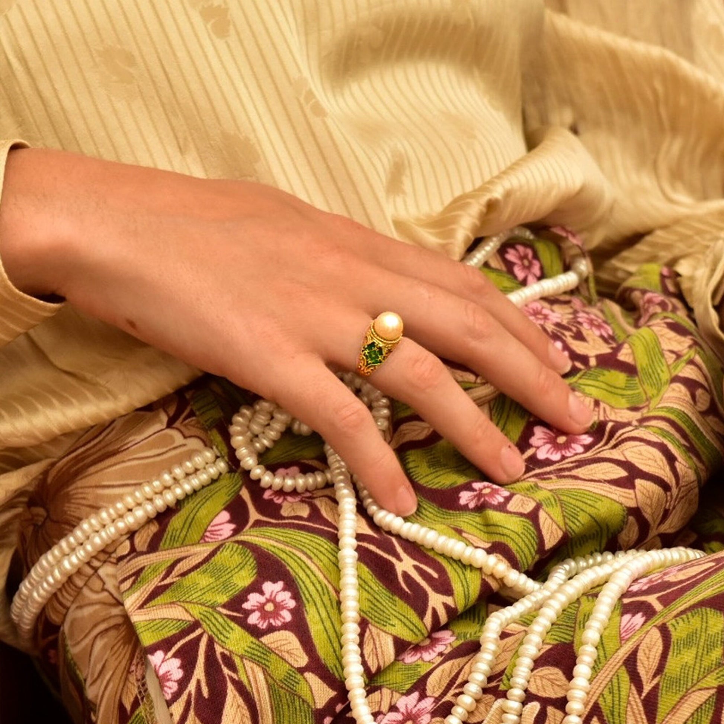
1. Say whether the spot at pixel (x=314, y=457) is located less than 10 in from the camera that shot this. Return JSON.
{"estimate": false}
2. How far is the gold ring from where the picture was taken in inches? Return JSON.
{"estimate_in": 18.1}
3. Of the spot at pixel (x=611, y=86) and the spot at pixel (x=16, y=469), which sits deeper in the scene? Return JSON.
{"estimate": "spot at pixel (x=611, y=86)"}
